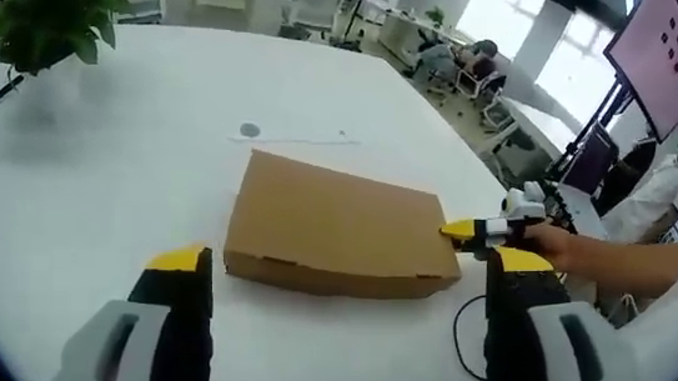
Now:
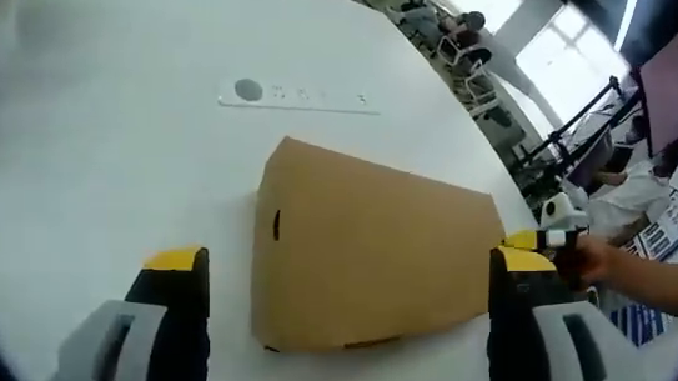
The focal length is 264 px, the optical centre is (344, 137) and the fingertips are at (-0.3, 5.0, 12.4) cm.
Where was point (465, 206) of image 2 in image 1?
[409, 203]
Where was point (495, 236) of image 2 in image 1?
[436, 225]
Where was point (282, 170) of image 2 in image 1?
[252, 179]
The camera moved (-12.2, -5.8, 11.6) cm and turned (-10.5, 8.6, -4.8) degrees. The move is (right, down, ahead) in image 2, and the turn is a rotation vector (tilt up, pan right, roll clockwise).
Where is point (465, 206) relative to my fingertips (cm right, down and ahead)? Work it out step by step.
Match in image 1: (409, 203)
Lens distortion: too large to triangulate
Depth by eye: about 27.3 cm
Right of the camera: about 13.8 cm
Down from the camera: about 8.0 cm
From the fingertips = (right, down, depth) - fingertips = (13.8, 8.0, 27.3) - (-0.3, 5.0, 12.4) = (14.1, 3.0, 14.9) cm
If I closed now, would that point be between the fingertips? no
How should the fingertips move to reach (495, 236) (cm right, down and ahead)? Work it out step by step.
Match in image 1: (436, 225)
Lens distortion: too large to triangulate
Depth by eye: about 26.8 cm
Right of the camera: about 18.3 cm
Down from the camera: about 12.2 cm
From the fingertips = (right, down, depth) - fingertips = (18.3, 12.2, 26.8) - (-0.3, 5.0, 12.4) = (18.6, 7.2, 14.4) cm
If I closed now, would that point be between the fingertips? no
